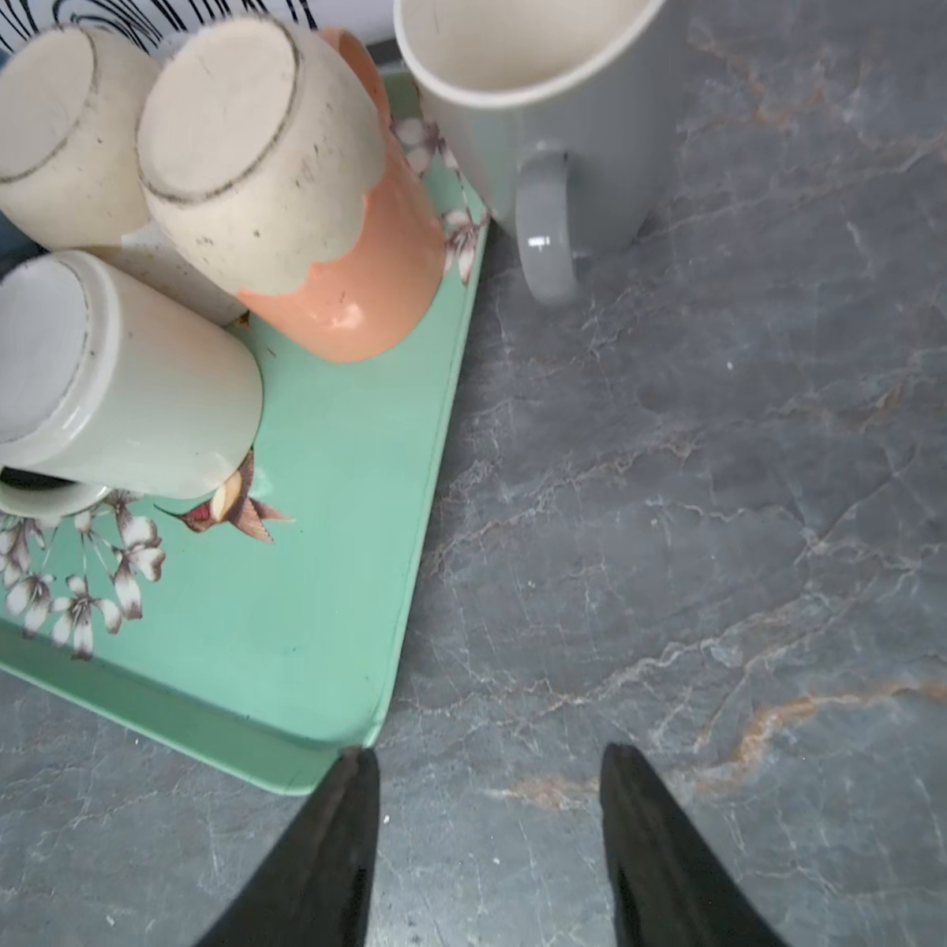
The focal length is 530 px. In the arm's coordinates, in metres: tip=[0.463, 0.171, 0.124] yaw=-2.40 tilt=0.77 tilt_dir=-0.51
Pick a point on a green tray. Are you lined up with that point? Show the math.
Green tray: pixel (282, 640)
Where the gripper would land if lowered straight down: (580, 693)
Offset right in the image: about -0.132 m
Offset up in the image: about 0.015 m
Image right, in the arm's axes = (cos(yaw), sin(yaw)) = (cos(-2.40), sin(-2.40)) = (-0.737, -0.675)
Image up, in the arm's axes = (-sin(yaw), cos(yaw)) = (0.675, -0.737)
Move = offset right * image right + offset up * image up = -0.132 * (-0.737, -0.675) + 0.015 * (0.675, -0.737) = (0.107, 0.078) m
Target = tip + move = (0.463, 0.171) + (0.107, 0.078) = (0.570, 0.249) m
Length of the move = sqrt(0.107^2 + 0.078^2) = 0.132 m
Lined up (within 0.02 m)? 0.132 >= 0.02, so no
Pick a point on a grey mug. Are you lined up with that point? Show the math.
Grey mug: pixel (536, 107)
Where the gripper would land if lowered straight down: (580, 693)
Offset right in the image: about 0.009 m, ignoring height (the point only appears left of the landing spot because of the viewpoint)
Offset up in the image: about 0.143 m
Image right, in the arm's axes = (cos(yaw), sin(yaw)) = (cos(-2.40), sin(-2.40)) = (-0.737, -0.675)
Image up, in the arm's axes = (-sin(yaw), cos(yaw)) = (0.675, -0.737)
Move = offset right * image right + offset up * image up = 0.009 * (-0.737, -0.675) + 0.143 * (0.675, -0.737) = (0.090, -0.111) m
Target = tip + move = (0.463, 0.171) + (0.090, -0.111) = (0.553, 0.060) m
Length of the move = sqrt(0.090^2 + (-0.111)^2) = 0.143 m
Lined up (within 0.02 m)? 0.143 >= 0.02, so no
